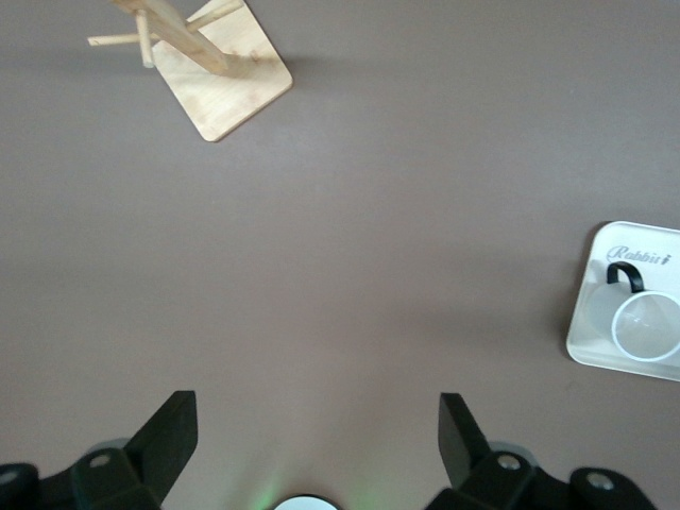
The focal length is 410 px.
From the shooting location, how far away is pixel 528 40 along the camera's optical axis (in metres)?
0.566

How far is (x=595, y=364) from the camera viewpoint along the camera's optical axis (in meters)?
0.620

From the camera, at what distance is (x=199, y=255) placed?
0.655 m

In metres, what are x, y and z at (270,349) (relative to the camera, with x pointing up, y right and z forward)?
(-0.146, -0.119, 0.670)

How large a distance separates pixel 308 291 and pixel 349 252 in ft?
0.294

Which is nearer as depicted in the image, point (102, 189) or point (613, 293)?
point (613, 293)

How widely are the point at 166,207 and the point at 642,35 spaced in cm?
72.5

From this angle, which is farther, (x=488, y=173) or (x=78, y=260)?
(x=78, y=260)

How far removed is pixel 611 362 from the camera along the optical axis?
619 millimetres

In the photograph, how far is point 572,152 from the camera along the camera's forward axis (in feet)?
1.919

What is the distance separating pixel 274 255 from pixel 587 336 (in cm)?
49.0

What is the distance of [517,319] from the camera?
0.629m

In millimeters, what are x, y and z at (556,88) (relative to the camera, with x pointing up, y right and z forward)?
(240, 299, 573)

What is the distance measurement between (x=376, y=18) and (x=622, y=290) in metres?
0.509

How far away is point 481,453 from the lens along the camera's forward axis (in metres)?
0.115

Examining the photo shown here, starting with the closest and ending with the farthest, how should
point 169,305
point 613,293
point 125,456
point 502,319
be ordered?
point 125,456 < point 613,293 < point 502,319 < point 169,305

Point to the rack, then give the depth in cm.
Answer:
[219, 69], 59.0 cm

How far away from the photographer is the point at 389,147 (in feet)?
1.984
